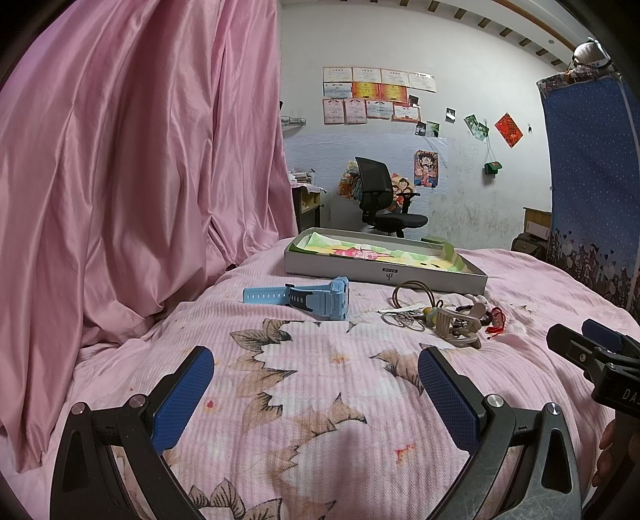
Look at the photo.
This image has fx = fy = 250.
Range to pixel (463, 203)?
208.3 centimeters
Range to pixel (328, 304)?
22.3 centimeters
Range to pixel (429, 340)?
19.3 centimeters
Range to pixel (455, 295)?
33.7 centimeters
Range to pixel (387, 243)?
59.0 centimeters
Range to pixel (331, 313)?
22.3 centimeters
